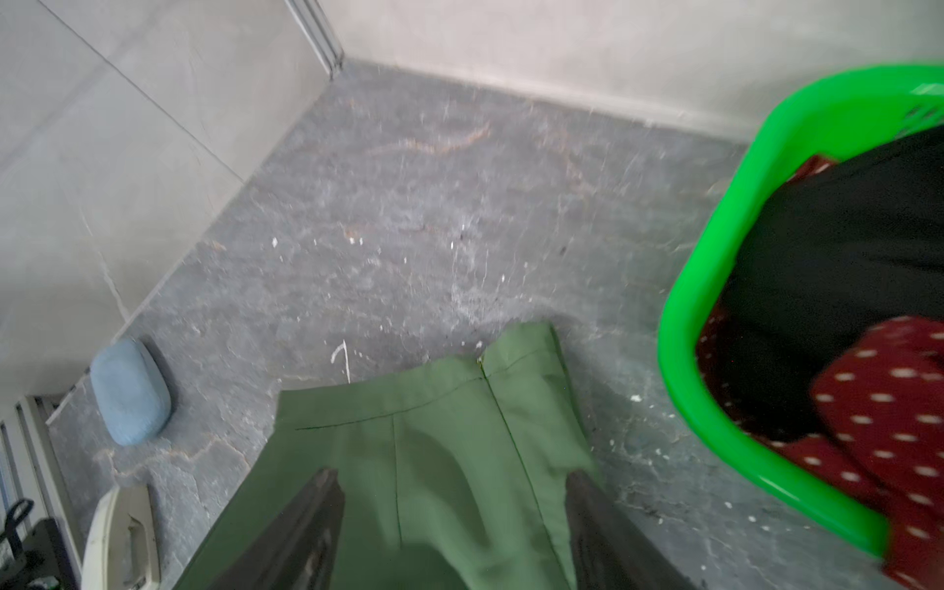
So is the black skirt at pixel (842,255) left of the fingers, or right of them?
Right.
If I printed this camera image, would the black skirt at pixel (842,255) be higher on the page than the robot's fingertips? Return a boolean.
True.
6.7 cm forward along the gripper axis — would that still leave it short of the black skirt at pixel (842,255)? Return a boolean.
True
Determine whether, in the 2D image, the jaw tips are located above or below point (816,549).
Above.
